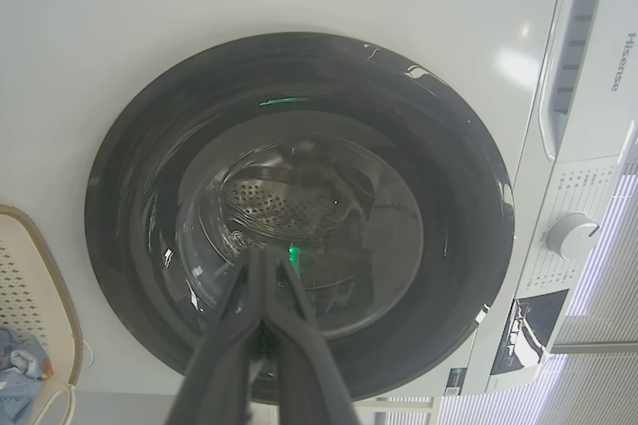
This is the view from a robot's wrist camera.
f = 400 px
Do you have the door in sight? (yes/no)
Yes

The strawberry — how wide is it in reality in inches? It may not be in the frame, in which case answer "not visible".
not visible

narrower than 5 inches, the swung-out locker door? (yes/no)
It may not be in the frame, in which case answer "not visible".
not visible

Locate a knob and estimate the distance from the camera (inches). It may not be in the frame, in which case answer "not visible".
(x=571, y=235), 18.2 inches

